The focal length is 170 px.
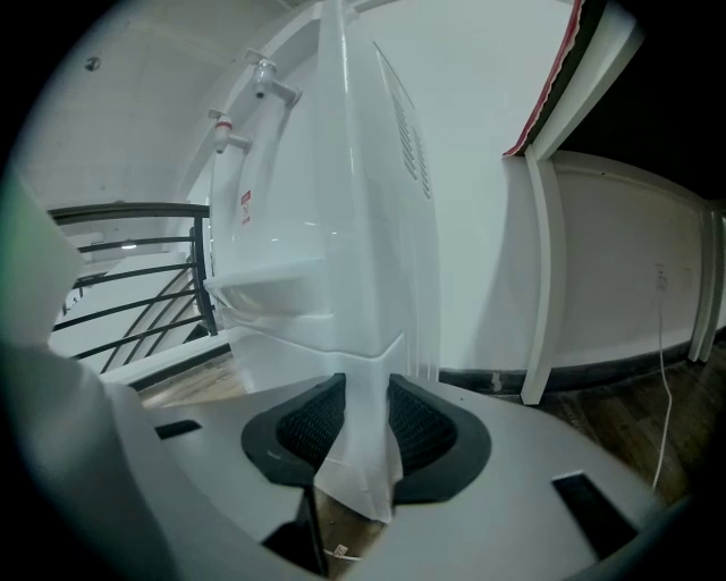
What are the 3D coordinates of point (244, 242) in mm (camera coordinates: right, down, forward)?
(-145, -61, 175)

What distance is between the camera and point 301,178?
12.1cm

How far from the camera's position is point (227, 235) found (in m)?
0.199

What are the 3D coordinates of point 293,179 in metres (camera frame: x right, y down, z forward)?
(-0.063, -0.098, 0.126)

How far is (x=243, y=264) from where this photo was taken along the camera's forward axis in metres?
0.177

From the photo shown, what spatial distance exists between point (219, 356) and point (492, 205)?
1.495 metres

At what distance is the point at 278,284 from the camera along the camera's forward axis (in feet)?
0.368

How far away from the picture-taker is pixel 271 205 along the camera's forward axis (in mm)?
143

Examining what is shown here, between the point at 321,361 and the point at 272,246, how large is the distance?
0.111 m

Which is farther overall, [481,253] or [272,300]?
[481,253]

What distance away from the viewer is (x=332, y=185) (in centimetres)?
9.7

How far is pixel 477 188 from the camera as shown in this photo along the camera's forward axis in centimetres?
36.8

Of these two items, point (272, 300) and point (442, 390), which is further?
point (272, 300)

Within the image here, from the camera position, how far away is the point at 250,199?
6.91 inches

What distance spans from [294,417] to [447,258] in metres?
0.479

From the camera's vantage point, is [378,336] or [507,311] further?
[507,311]

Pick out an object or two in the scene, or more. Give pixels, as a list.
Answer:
- cabinet door [363,453]

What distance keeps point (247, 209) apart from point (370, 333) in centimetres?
21.5
